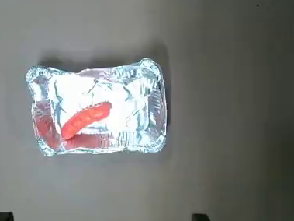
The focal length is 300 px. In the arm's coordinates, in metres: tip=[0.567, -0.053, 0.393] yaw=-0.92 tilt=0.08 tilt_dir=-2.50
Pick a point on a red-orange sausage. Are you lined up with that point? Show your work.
Red-orange sausage: at (86, 121)
Going straight down, the gripper lands at: (119, 104)
Error right in the picture: about -0.059 m
Error up in the picture: about -0.028 m
Picture right, in the arm's axes = (cos(yaw), sin(yaw)) = (cos(-0.92), sin(-0.92)) = (0.606, -0.796)
Picture up, in the arm's axes = (-sin(yaw), cos(yaw)) = (0.796, 0.606)
Move = error right * picture right + error up * picture up = -0.059 * (0.606, -0.796) + (-0.028) * (0.796, 0.606) = (-0.058, 0.030) m
Target = tip + move = (0.567, -0.053) + (-0.058, 0.030) = (0.509, -0.023) m
Distance to move = sqrt((-0.058)^2 + 0.030^2) = 0.065 m
Lined up (within 0.02 m)? 0.065 >= 0.02, so no
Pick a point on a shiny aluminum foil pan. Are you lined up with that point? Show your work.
Shiny aluminum foil pan: at (147, 85)
Going straight down, the gripper lands at: (119, 104)
Error right in the picture: about 0.047 m
Error up in the picture: about 0.034 m
Picture right, in the arm's axes = (cos(yaw), sin(yaw)) = (cos(-0.92), sin(-0.92)) = (0.606, -0.796)
Picture up, in the arm's axes = (-sin(yaw), cos(yaw)) = (0.796, 0.606)
Move = error right * picture right + error up * picture up = 0.047 * (0.606, -0.796) + 0.034 * (0.796, 0.606) = (0.056, -0.017) m
Target = tip + move = (0.567, -0.053) + (0.056, -0.017) = (0.623, -0.070) m
Distance to move = sqrt(0.056^2 + (-0.017)^2) = 0.059 m
Lined up (within 0.02 m)? 0.059 >= 0.02, so no
